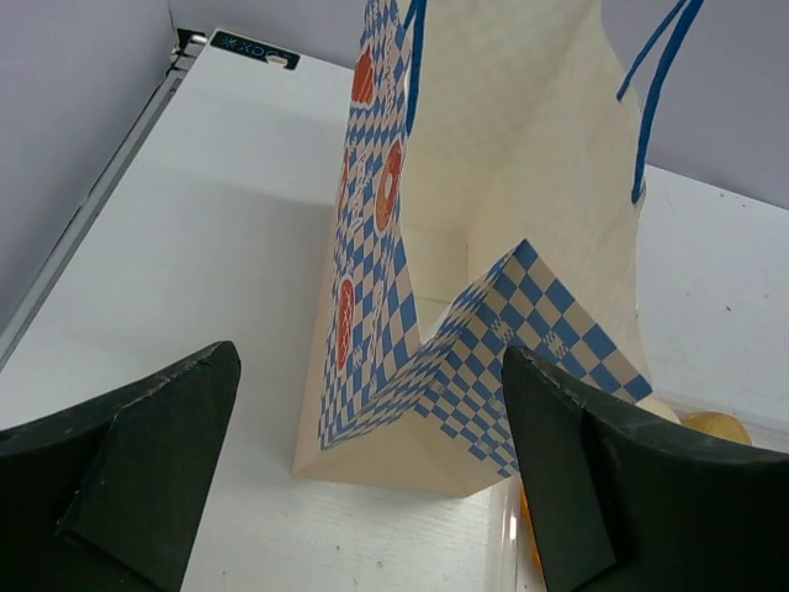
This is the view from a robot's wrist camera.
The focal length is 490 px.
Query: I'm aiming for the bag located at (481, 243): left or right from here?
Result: Confirmed: right.
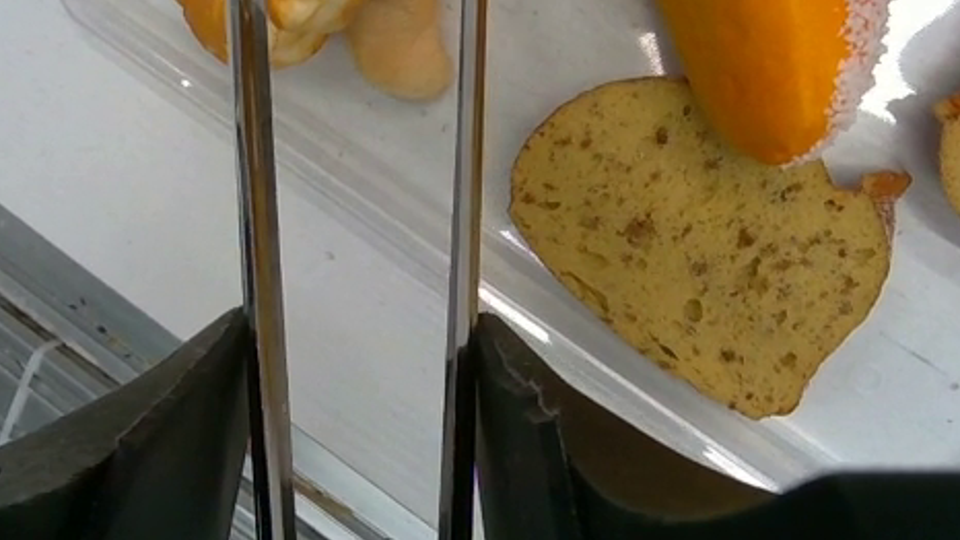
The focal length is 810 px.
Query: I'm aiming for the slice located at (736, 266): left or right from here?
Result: Confirmed: right.
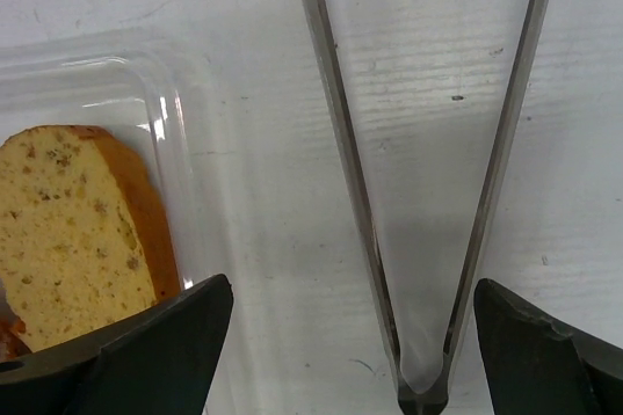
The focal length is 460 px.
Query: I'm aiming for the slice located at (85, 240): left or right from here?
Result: Confirmed: left.
